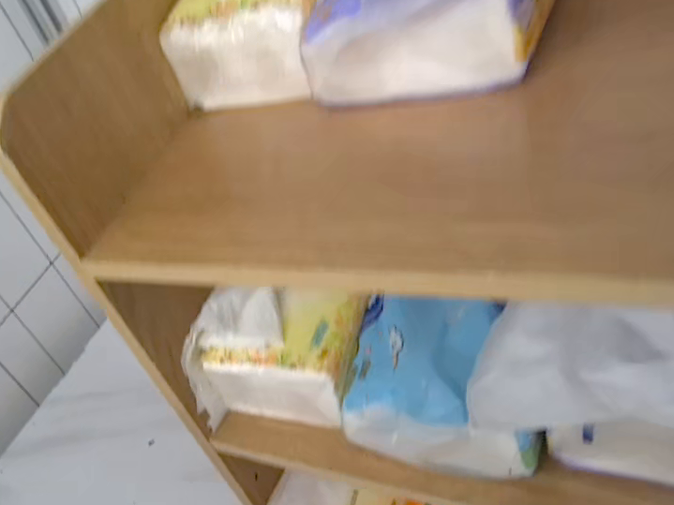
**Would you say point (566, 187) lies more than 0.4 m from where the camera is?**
No

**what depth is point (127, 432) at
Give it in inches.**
Roughly 26.5 in

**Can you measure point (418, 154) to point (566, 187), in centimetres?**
Roughly 6.6 cm

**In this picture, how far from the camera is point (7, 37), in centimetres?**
Roughly 75.0 cm

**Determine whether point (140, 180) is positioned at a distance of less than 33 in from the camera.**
Yes

